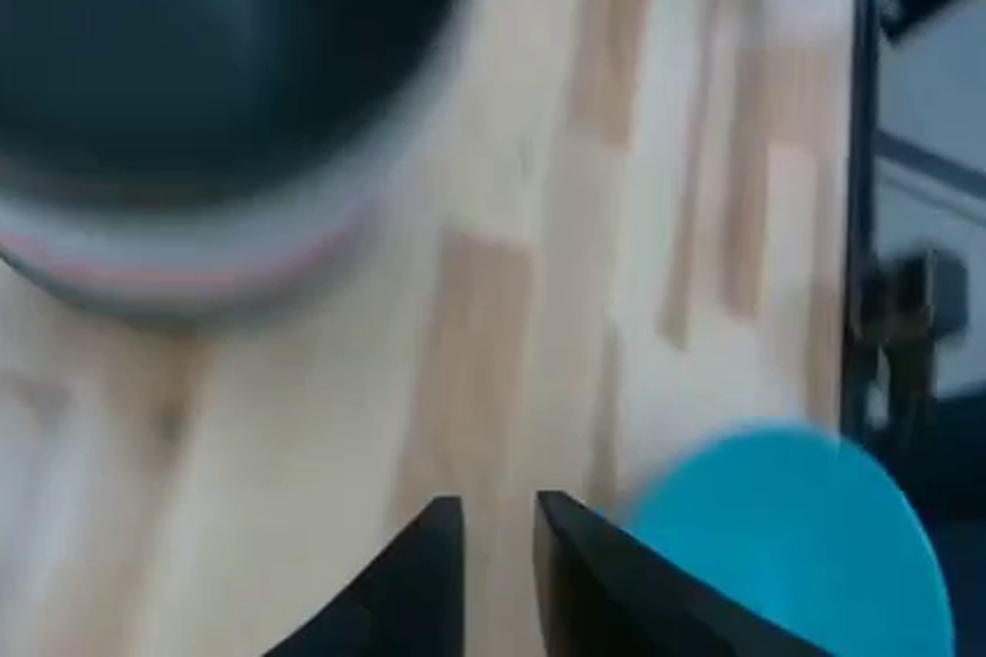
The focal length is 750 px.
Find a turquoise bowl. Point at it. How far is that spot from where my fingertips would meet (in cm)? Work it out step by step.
Where the fingertips would meet: at (495, 527), depth ~ 11.0 cm
Turquoise bowl: at (781, 517), depth ~ 34.6 cm
Ahead = object depth - fingertip depth = 34.6 - 11.0 = 23.6 cm
Right of the fingertips ~ 15.4 cm
Down from the fingertips ~ 3.7 cm
Distance = sqrt(ahead**2 + right**2 + down**2) = sqrt(23.6**2 + 15.4**2 + 3.7**2) = 28.4 cm
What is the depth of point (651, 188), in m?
0.410
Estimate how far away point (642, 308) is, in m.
0.392
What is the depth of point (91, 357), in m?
0.306
